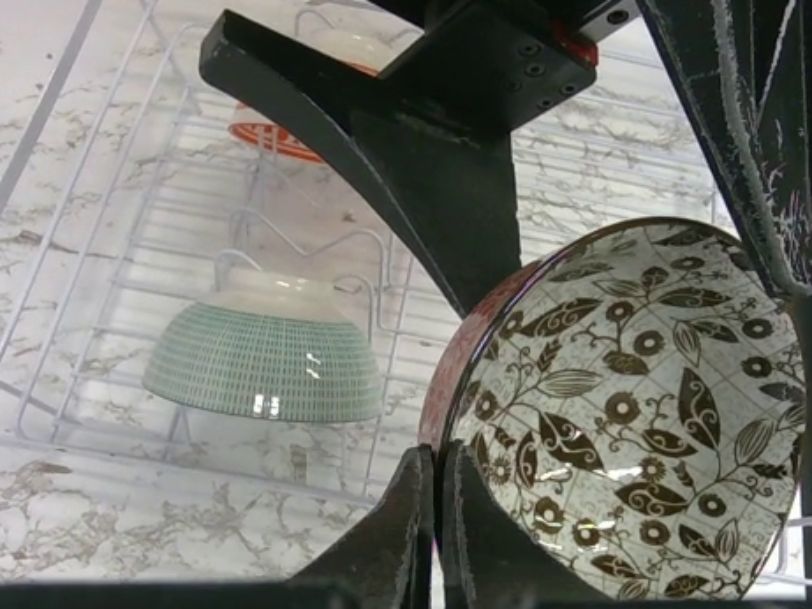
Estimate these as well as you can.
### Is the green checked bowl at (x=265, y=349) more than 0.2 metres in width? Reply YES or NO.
NO

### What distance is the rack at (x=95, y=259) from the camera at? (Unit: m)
0.429 metres from the camera.

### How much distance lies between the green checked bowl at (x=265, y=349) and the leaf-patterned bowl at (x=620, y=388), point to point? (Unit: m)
That's roughly 0.151 metres.

